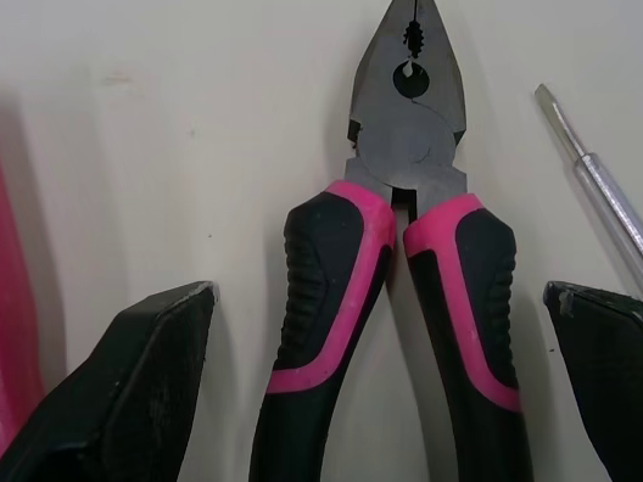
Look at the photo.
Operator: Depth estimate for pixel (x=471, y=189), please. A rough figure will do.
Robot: 12 cm
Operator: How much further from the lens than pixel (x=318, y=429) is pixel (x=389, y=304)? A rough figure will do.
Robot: 2 cm
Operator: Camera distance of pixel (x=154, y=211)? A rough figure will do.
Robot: 11 cm
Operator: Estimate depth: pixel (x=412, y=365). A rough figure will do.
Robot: 10 cm
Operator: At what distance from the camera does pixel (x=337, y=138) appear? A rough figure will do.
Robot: 12 cm
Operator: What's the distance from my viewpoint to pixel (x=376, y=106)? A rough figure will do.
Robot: 11 cm
